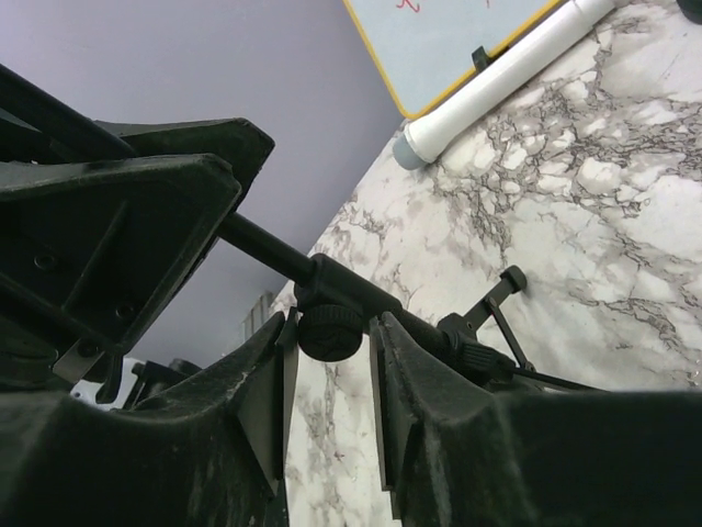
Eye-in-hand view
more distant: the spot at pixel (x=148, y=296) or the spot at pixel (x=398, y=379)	The spot at pixel (x=148, y=296).
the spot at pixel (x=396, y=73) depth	0.527m.
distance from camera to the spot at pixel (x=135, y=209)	0.121m.
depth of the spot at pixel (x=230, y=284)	0.727m.
